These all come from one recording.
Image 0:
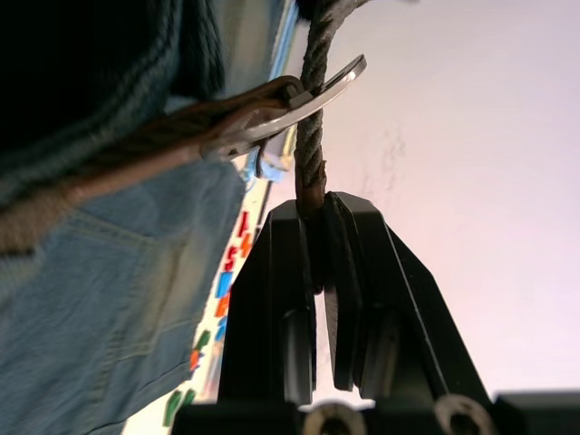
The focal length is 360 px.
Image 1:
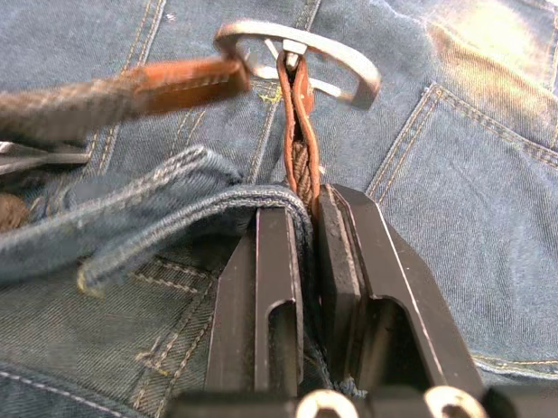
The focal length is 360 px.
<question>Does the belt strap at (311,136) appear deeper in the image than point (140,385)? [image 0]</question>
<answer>No</answer>
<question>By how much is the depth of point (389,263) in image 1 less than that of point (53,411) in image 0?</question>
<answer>15.1 centimetres</answer>
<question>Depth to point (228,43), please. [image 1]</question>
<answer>9.9 centimetres</answer>
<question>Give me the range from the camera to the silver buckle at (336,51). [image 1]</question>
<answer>9.0 centimetres</answer>
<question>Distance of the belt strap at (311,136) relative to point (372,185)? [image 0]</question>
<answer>62.3 centimetres</answer>
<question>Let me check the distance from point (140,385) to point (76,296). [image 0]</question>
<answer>15.2 centimetres</answer>
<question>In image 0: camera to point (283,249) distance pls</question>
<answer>7.2 centimetres</answer>
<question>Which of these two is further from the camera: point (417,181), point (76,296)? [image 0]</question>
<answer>Point (417,181)</answer>
